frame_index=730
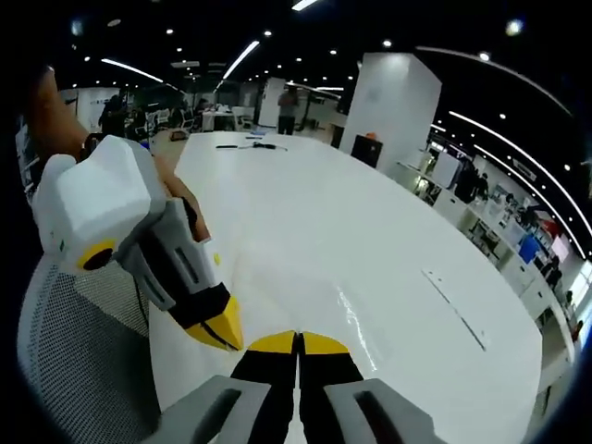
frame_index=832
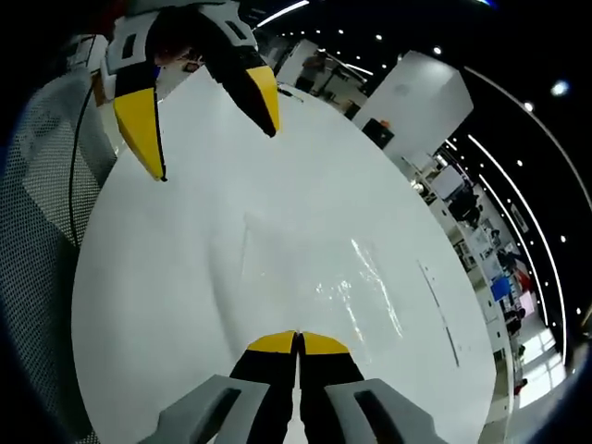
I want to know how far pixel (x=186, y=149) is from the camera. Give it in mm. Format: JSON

{"answer_mm": 238}

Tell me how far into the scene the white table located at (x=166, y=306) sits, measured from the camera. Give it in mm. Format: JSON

{"answer_mm": 123}

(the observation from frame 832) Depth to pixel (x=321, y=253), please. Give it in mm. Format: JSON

{"answer_mm": 250}

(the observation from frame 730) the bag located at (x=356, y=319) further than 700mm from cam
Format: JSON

{"answer": false}

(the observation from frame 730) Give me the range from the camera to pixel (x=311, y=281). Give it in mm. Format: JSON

{"answer_mm": 335}

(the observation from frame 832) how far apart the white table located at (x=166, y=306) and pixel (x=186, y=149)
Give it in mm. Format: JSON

{"answer_mm": 227}

